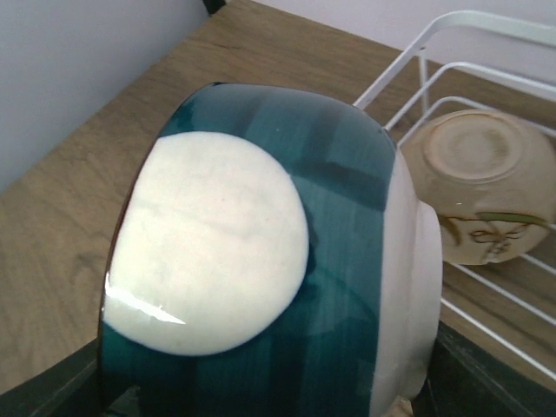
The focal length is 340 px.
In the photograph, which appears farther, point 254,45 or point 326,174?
point 254,45

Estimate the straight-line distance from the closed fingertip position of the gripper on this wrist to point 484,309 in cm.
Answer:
20.9

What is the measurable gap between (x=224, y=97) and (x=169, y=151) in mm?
19

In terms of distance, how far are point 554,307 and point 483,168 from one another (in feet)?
0.370

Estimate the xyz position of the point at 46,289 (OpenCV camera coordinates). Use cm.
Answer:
(-24.9, 8.8, 36.4)

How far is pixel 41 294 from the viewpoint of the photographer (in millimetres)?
363

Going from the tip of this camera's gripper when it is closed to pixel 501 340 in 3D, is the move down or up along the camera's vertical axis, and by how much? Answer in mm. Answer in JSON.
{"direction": "down", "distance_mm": 55}

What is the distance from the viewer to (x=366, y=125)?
7.5cm

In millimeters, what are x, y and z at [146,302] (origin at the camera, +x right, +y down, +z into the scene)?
(-22, 16, 56)

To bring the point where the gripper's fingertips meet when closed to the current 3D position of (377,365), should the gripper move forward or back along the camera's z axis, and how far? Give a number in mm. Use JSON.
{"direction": "back", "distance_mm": 35}

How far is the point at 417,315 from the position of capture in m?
0.068

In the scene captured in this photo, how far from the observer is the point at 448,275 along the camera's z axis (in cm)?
25.6

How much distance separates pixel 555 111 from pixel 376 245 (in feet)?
1.113

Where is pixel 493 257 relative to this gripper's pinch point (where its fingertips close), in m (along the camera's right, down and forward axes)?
(0.144, -0.002, 0.129)

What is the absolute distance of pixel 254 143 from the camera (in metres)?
0.066

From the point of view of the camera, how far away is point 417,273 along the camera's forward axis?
68mm

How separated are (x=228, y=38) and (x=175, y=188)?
1.655 feet

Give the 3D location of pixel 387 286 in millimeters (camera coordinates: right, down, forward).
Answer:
(20, 14, 61)

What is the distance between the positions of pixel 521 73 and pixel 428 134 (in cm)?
15.6

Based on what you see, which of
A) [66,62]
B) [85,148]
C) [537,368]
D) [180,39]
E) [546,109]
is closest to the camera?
[537,368]

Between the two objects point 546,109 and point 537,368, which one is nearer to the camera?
point 537,368

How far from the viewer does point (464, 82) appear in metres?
0.339

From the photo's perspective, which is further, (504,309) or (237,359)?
(504,309)

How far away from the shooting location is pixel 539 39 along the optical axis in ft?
0.668

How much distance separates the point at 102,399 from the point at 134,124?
458 mm

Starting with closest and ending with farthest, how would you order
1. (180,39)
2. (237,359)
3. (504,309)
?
(237,359), (504,309), (180,39)

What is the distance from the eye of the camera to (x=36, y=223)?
420mm
